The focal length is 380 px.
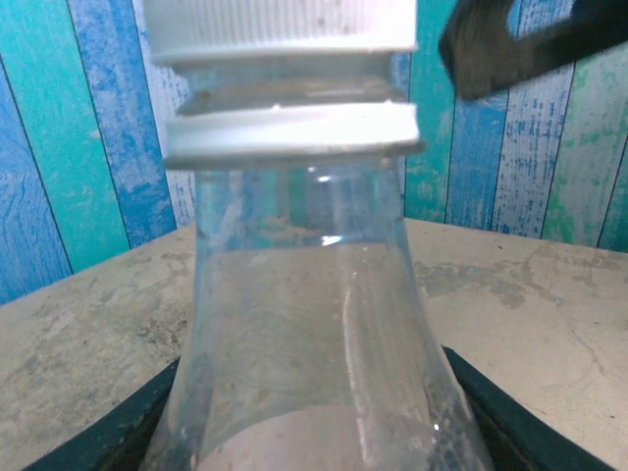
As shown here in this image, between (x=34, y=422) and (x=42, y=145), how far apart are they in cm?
35.4

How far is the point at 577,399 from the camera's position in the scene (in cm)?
30.6

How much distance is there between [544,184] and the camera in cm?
61.8

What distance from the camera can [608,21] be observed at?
0.321 feet

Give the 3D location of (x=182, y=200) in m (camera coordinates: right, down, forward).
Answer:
(-0.245, -0.065, 0.701)

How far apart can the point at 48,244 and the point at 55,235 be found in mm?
16

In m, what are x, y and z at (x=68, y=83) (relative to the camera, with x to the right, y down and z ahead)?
(-0.333, -0.205, 0.510)

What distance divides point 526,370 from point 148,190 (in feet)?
1.930

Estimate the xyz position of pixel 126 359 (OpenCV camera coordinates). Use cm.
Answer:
(-18.4, 12.0, 36.8)

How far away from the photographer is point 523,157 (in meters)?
0.619

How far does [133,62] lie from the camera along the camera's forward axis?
0.582 meters

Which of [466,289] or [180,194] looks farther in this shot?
[180,194]

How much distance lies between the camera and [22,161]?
0.478 m

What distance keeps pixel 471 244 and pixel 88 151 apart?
582 millimetres

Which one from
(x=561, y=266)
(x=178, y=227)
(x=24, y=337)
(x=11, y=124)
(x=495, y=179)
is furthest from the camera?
(x=178, y=227)

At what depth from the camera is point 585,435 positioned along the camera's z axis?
0.277m

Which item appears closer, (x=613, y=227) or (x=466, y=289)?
(x=466, y=289)

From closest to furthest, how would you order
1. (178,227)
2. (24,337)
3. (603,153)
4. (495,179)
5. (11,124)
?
(24,337)
(11,124)
(603,153)
(495,179)
(178,227)

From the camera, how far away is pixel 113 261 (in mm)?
569

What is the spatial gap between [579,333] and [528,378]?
0.329 ft

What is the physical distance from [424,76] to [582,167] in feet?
0.948

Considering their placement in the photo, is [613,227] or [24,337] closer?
[24,337]

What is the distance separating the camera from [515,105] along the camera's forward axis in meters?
0.599
